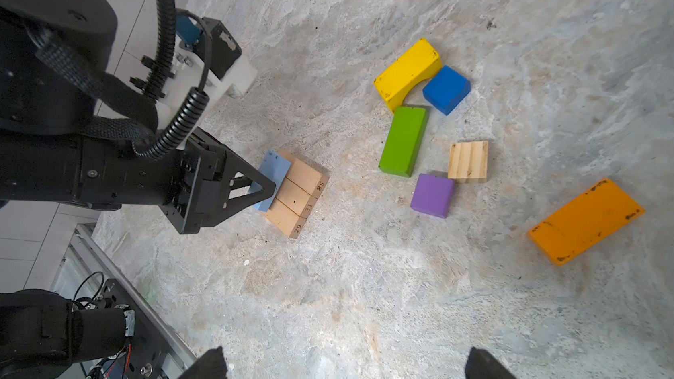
**Question:** Does the dark-blue cube at (447, 89) fall inside the left half of the frame?
a. yes
b. no
**Answer:** b

**Question:** Which direction in the picture, left or right, would the green bar travel if it were pushed directly toward the gripper?
a. right
b. left
**Answer:** b

**Question:** Should someone push the dark-blue cube at (447, 89) rightward, as the camera sees it, to bring it within the gripper's reach?
a. no
b. yes
**Answer:** a

